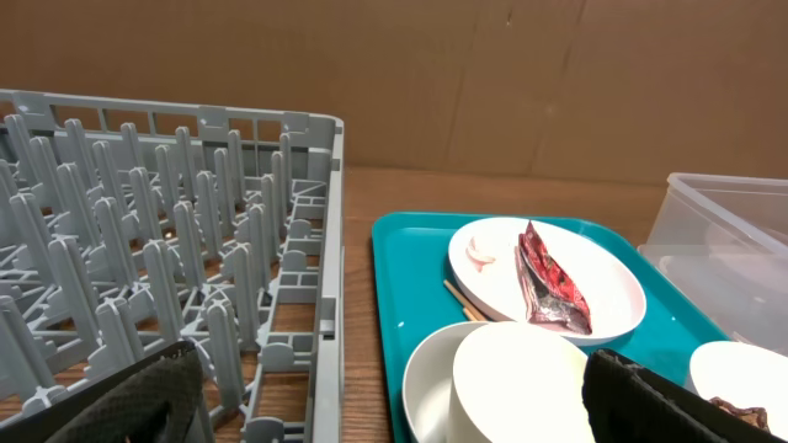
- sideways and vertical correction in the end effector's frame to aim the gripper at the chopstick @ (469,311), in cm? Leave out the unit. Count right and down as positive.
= [6.5, 15.1]
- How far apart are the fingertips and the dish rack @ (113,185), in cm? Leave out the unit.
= 41.9
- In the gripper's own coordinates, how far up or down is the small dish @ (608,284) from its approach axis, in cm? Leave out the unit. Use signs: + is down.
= 15.7
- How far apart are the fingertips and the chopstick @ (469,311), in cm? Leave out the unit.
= 26.6
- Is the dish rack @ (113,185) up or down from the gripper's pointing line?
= down
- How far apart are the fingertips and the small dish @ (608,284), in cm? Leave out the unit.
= 36.8
